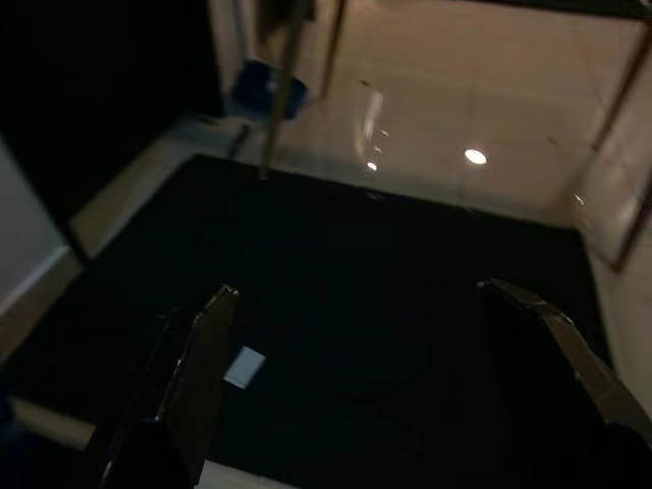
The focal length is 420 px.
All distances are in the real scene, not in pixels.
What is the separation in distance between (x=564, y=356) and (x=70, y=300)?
1.143 m

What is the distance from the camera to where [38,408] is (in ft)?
2.738

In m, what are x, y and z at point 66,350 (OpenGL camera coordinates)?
(-0.576, -0.241, -0.910)

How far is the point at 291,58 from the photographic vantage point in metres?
1.092

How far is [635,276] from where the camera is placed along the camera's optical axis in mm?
1109

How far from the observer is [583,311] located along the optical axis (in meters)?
1.011

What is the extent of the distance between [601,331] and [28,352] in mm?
1294

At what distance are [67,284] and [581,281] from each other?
1293mm

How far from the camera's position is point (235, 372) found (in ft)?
2.904

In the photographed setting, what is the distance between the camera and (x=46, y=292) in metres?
0.973

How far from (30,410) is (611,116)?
1820 millimetres

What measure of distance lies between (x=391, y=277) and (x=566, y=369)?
1004mm

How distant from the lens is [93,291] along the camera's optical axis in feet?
3.326

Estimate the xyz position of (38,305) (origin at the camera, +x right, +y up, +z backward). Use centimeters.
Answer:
(-67.1, -14.8, -95.8)

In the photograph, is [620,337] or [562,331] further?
[620,337]

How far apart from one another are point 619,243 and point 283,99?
1.039 metres

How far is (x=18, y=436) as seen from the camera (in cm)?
79.9

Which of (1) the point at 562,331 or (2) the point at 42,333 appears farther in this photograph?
(2) the point at 42,333

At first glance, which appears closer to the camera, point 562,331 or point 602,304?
point 562,331

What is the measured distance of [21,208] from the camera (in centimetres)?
88.0

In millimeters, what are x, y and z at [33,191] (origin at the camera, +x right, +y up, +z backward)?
(-636, 106, -892)
